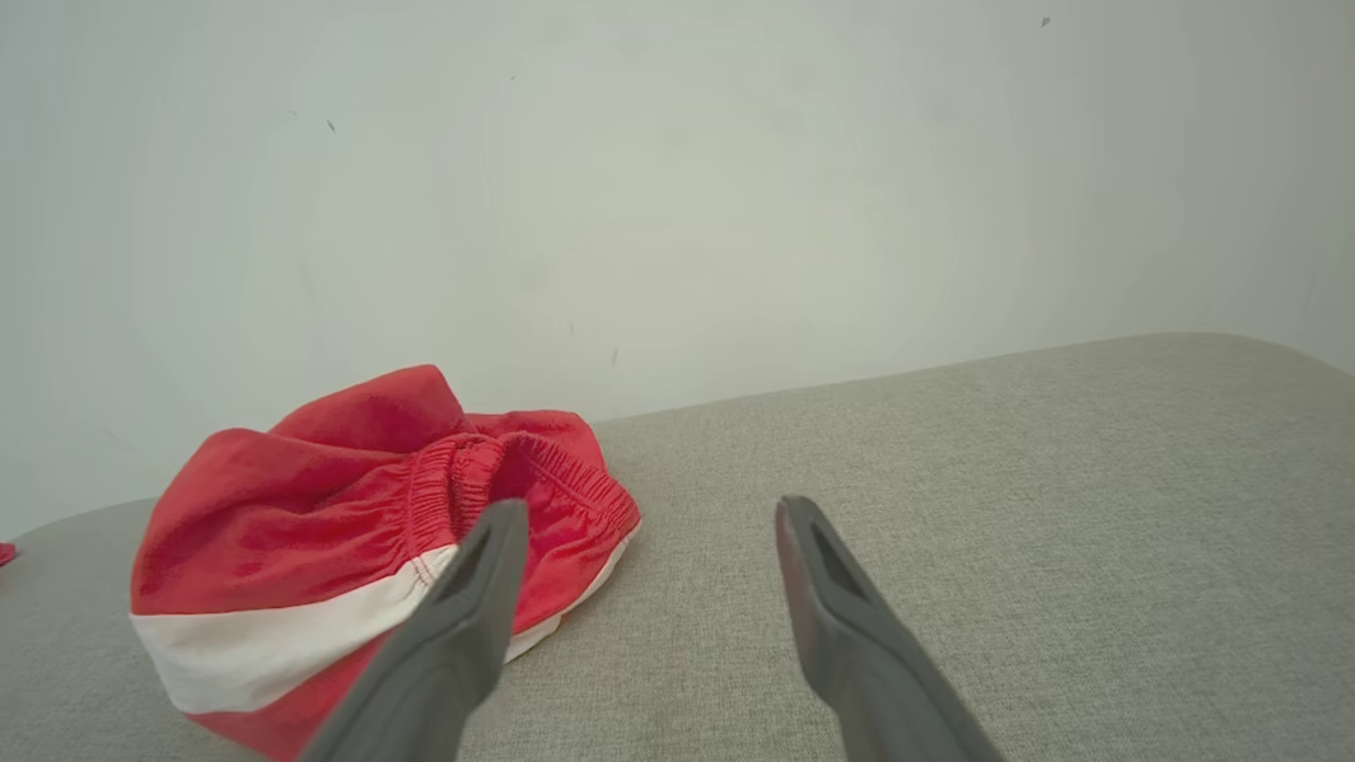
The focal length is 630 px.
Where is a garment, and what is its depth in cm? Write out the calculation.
Pixel: (344, 529)
Endpoints: (144, 648), (596, 440)
Span in the image = √((596 − 144)² + (648 − 440)²) = 498 px
Physical span ≈ 19.8 cm
Distance from the camera = focal length × physical span / span in the image = 630 × 19.8 / 498 = 25.0 cm
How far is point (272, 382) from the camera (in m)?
0.63
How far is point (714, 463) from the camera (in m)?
0.36
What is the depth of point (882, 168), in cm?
51.3
